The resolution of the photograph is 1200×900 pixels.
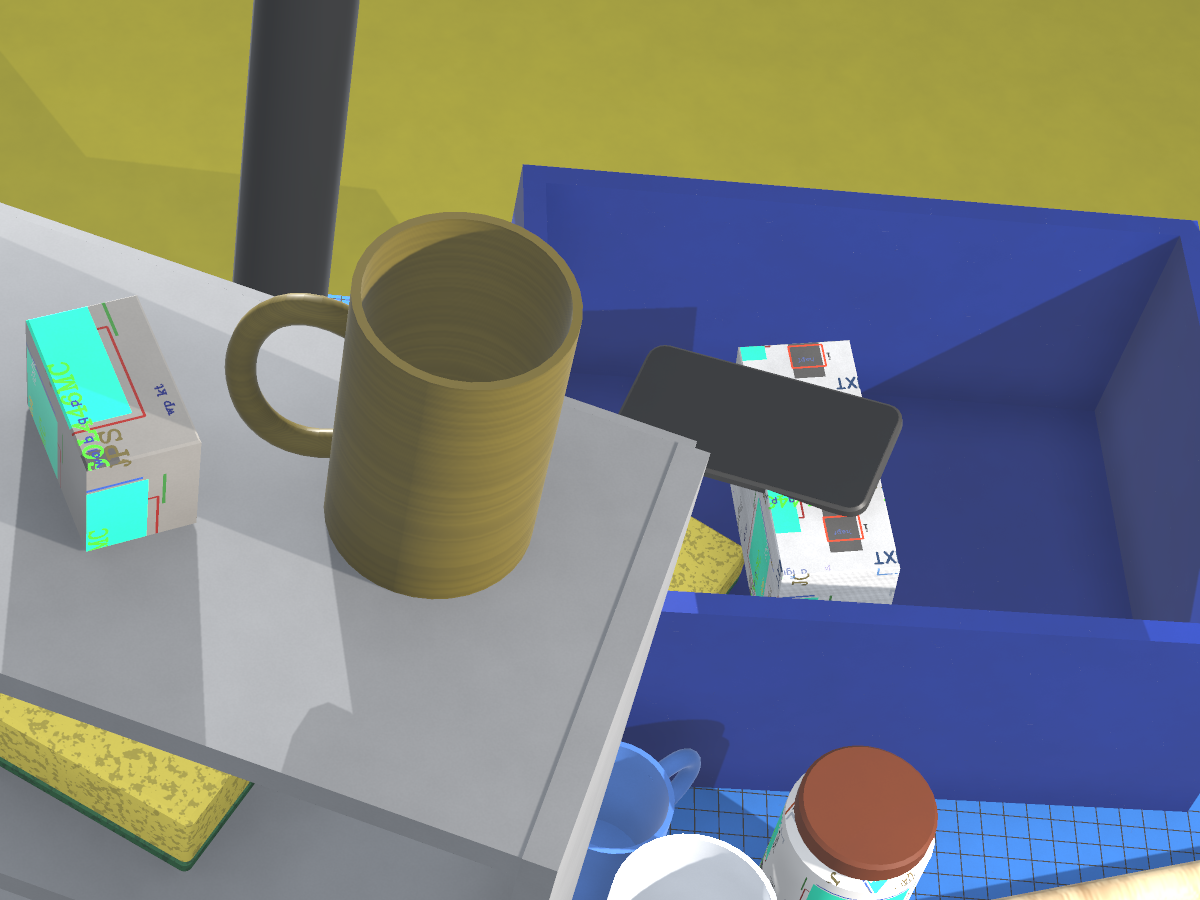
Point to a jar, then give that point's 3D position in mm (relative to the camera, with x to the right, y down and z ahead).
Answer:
(853,829), at (126, 188, 1332)

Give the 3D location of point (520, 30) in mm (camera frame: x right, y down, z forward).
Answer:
(-94, -497, 3179)

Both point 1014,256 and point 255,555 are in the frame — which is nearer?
point 255,555

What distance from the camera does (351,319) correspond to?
2.657ft

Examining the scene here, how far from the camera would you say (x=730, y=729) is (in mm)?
1440

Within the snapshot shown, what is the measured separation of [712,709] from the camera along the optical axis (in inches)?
56.04

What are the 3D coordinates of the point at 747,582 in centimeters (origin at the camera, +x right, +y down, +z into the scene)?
(8.7, 7.8, 157.4)

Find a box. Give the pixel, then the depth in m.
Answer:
(112, 422), 0.848 m

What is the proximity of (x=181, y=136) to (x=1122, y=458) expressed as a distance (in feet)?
5.261

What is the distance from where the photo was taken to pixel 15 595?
857 mm

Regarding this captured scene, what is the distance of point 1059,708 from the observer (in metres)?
1.434

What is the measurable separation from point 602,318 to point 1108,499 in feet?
1.096

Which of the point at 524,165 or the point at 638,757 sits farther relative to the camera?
the point at 524,165

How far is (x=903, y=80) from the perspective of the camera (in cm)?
322.9

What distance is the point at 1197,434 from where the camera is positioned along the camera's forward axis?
1517 mm

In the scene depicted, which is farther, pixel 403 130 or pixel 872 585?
pixel 403 130

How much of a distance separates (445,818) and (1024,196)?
7.900ft

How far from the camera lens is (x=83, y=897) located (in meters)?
0.942

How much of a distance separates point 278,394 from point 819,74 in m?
2.360
